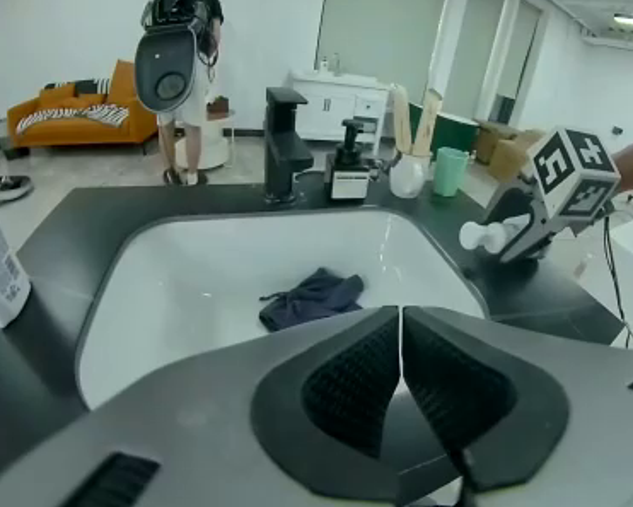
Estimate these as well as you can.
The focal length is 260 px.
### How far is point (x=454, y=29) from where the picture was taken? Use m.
Approx. 2.07 meters

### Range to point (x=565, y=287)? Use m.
Approx. 0.28 meters

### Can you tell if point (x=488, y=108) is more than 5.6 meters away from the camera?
No

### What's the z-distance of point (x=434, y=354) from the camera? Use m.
Approx. 0.09 meters

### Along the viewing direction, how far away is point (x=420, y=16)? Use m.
Approx. 2.07 meters

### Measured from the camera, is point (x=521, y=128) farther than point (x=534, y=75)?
Yes

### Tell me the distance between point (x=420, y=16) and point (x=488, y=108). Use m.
Approx. 1.72 meters

